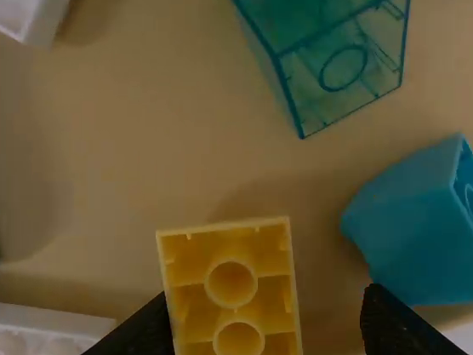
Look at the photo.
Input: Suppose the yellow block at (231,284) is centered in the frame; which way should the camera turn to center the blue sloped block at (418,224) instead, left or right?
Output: Right
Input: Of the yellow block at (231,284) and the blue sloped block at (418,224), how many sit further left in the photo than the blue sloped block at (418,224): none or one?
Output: One
